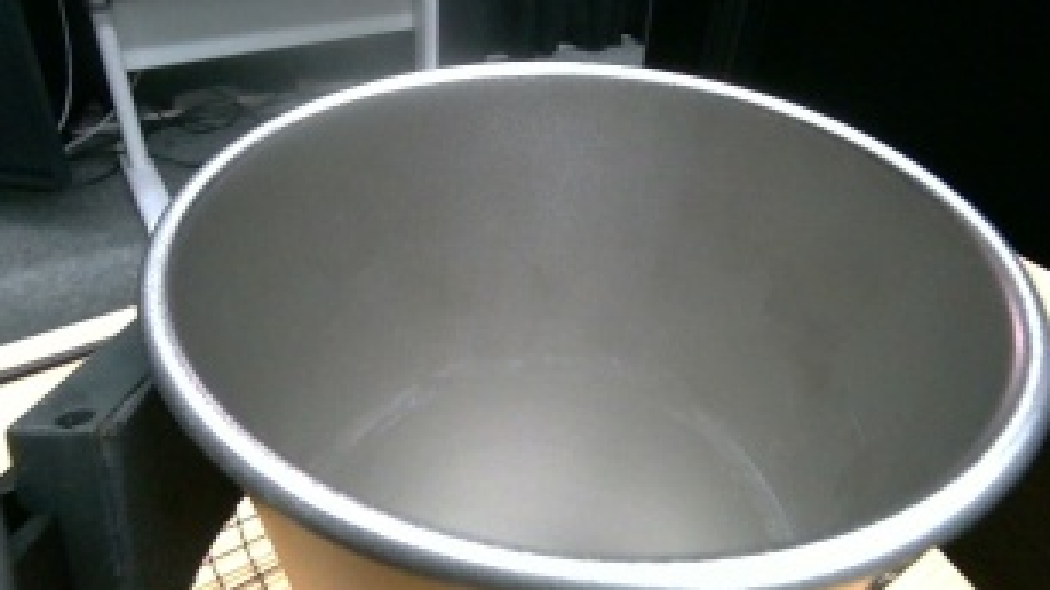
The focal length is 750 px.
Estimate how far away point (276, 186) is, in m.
0.08
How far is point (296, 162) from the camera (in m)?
0.09
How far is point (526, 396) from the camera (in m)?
0.13
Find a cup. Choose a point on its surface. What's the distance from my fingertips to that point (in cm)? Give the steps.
Where the fingertips would meet: pixel (544, 324), depth ≈ 11.4 cm
Cup: pixel (595, 379), depth ≈ 12.3 cm
Forward = object depth - fingertip depth = 12.3 - 11.4 = 0.9 cm
Right of the fingertips ≈ 0.9 cm
Down from the fingertips ≈ 1.0 cm
Straight-line distance = √(forward² + right² + down²) = √(0.9² + 0.9² + 1.0²) = 1.6 cm
